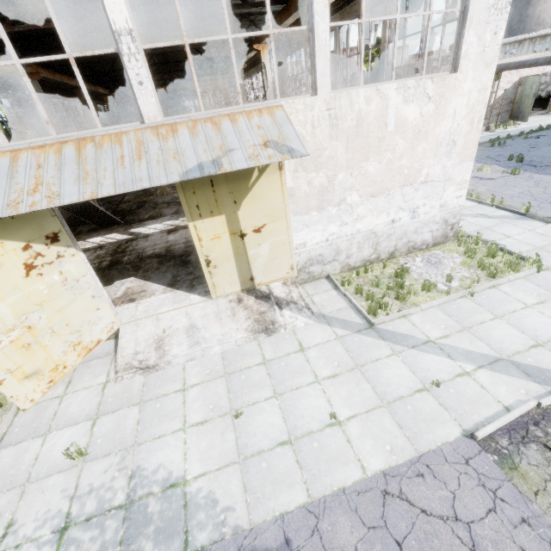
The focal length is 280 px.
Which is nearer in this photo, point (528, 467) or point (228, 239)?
point (528, 467)

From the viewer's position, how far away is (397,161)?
8.22 metres

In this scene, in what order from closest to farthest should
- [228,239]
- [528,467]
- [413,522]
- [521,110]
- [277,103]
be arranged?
1. [413,522]
2. [528,467]
3. [277,103]
4. [228,239]
5. [521,110]

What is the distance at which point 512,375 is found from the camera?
18.7 ft

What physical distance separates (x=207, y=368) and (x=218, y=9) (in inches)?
526

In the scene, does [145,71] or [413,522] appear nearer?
[413,522]

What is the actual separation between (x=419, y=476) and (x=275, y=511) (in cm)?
240

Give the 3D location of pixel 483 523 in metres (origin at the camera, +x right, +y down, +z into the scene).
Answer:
(2.97, 3.53, 3.93)

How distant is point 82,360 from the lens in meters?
7.19

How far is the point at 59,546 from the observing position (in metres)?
4.37

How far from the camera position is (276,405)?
5.88m

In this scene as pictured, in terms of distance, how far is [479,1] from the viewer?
6758 millimetres

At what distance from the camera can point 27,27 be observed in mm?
9648

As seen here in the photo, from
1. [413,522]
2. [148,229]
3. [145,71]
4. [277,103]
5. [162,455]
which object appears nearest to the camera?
[413,522]

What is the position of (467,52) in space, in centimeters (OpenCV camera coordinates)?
(507, -589, 726)

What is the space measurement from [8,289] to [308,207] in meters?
7.29

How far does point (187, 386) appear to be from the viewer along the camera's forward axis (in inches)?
259

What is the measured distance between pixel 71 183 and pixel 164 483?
5.75 m

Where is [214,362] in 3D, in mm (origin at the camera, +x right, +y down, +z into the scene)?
(-1562, 2249, 7090)

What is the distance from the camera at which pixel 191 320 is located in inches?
323

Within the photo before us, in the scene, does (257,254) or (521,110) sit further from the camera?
(521,110)

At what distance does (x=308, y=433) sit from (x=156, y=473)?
2905 millimetres

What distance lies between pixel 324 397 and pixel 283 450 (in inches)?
53.0
